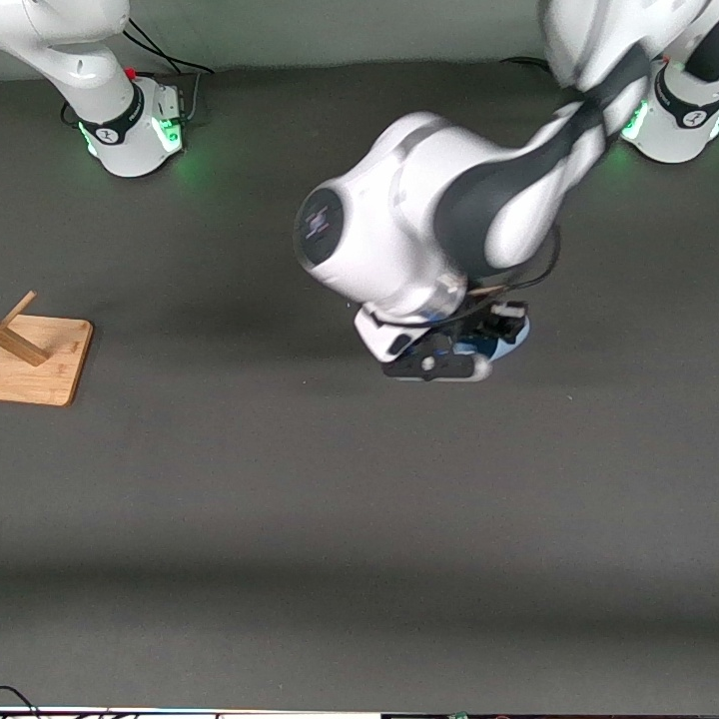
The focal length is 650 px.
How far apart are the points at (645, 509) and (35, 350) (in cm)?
103.6
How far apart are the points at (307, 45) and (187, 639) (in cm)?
111.0
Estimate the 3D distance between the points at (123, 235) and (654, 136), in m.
1.001
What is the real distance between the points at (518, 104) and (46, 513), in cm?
112.8
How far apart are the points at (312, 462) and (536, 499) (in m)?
0.362
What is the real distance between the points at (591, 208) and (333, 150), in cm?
50.0
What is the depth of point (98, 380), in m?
1.121
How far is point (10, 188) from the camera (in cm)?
127.2
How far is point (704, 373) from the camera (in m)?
1.082
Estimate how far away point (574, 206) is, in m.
1.200
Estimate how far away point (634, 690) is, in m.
0.924
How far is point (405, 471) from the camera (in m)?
1.047
